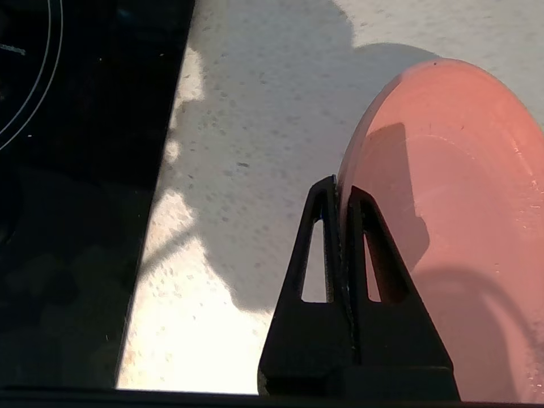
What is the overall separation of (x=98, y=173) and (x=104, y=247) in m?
0.041

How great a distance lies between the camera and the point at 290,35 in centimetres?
21.8

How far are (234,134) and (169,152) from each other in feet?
0.123

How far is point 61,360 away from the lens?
0.692 feet

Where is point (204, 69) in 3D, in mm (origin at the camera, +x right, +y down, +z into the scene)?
(-37, -76, 213)

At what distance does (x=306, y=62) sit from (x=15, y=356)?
22.8 centimetres

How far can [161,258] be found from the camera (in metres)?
0.215

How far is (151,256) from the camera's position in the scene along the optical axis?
0.704 ft

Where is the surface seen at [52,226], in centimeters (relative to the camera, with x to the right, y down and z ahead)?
(-11.8, 1.2, 20.9)

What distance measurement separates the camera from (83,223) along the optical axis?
0.692 feet

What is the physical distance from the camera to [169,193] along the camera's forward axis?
0.214 m

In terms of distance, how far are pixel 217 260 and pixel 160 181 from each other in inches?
2.16

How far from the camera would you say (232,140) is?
217mm

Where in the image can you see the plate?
(476, 226)

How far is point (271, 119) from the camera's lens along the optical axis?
0.219 metres
